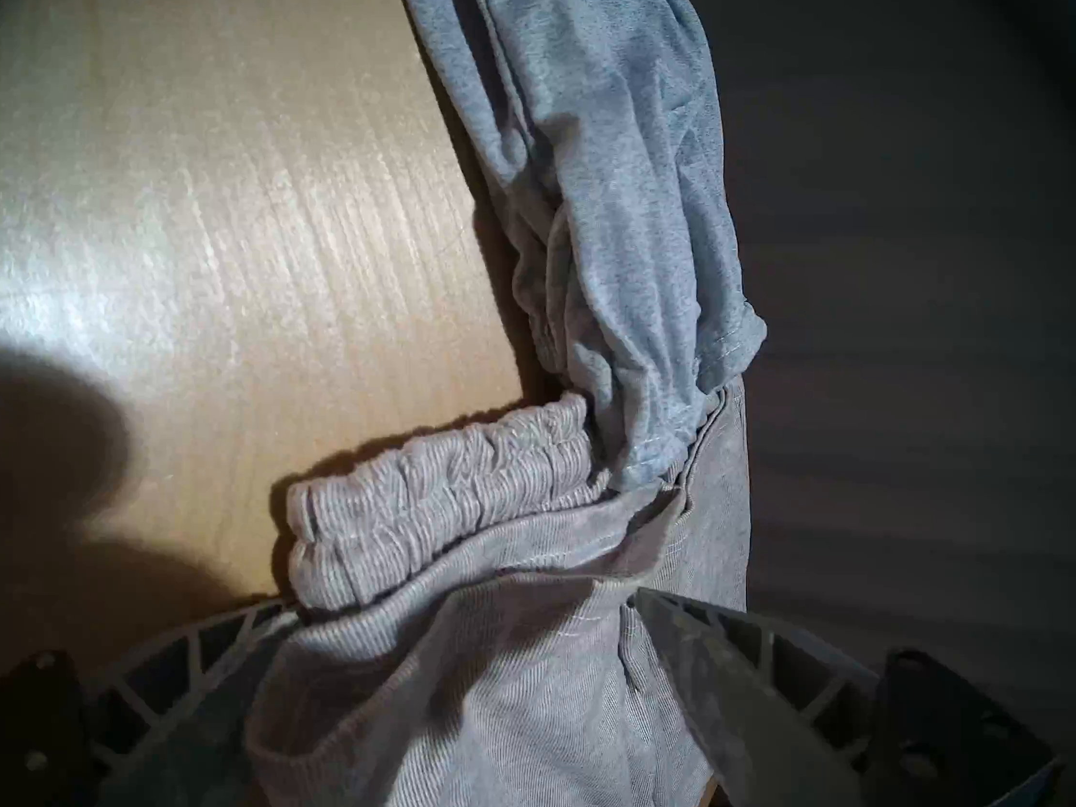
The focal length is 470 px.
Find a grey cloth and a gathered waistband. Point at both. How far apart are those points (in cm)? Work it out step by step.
Grey cloth: pixel (581, 92), depth ~ 12.4 cm
Gathered waistband: pixel (371, 527), depth ~ 10.6 cm
Gap across the image ~ 13.4 cm
Depth gap = 12.4 - 10.6 = 1.8 cm
Distance = sqrt(gap across the image**2 + depth gap**2) = sqrt(13.4**2 + 1.8**2) = 13.5 cm
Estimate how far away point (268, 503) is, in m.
0.11
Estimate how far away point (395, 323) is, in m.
0.13
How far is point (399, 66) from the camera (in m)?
0.12
